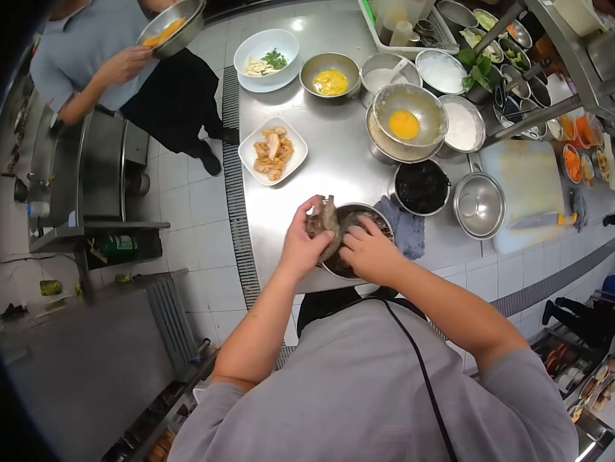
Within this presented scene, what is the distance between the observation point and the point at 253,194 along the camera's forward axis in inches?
24.00

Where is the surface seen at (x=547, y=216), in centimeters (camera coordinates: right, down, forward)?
(78.3, -4.7, 47.4)

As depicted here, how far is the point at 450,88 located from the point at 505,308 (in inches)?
75.62

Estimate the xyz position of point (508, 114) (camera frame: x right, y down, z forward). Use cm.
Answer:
(58.2, -35.2, 44.4)

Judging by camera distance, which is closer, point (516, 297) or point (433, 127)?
point (433, 127)

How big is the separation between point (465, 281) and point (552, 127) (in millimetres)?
1251

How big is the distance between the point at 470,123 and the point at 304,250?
539 mm

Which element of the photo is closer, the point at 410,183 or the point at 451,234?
the point at 410,183

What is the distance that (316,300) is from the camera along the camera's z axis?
78.7cm

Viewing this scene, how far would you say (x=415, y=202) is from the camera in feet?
1.598

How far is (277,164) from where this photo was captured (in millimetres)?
562

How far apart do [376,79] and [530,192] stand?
1.913 feet

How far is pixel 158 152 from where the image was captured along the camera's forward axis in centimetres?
157.9

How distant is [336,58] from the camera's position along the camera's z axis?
0.525 metres

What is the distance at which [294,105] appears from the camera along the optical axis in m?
0.597

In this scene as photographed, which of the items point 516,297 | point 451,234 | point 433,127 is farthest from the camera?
point 516,297

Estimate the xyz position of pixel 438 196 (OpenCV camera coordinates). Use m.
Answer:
(0.292, -0.077, 0.470)

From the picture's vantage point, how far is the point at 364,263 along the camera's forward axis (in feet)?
1.443

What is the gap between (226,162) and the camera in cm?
150.6

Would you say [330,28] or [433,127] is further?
[330,28]

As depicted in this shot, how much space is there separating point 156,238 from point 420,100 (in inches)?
71.55

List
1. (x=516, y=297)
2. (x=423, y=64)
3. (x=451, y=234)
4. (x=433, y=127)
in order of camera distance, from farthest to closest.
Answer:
(x=516, y=297) > (x=451, y=234) > (x=423, y=64) > (x=433, y=127)

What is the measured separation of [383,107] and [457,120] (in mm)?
259
